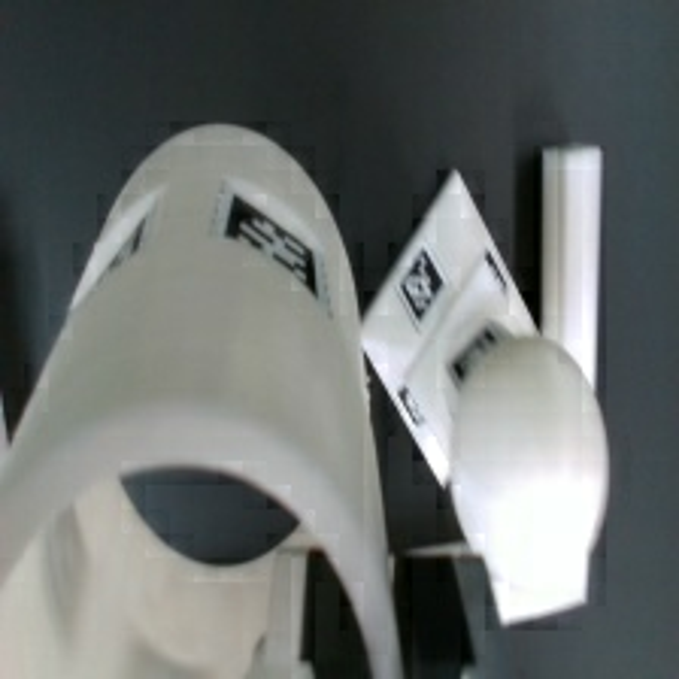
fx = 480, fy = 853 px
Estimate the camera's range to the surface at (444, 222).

approximately 30 cm

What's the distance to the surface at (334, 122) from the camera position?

approximately 30 cm

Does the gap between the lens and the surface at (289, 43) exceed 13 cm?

yep

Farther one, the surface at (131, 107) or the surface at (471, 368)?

the surface at (131, 107)

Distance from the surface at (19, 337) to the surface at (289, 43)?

approximately 20 cm

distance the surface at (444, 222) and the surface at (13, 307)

approximately 27 cm

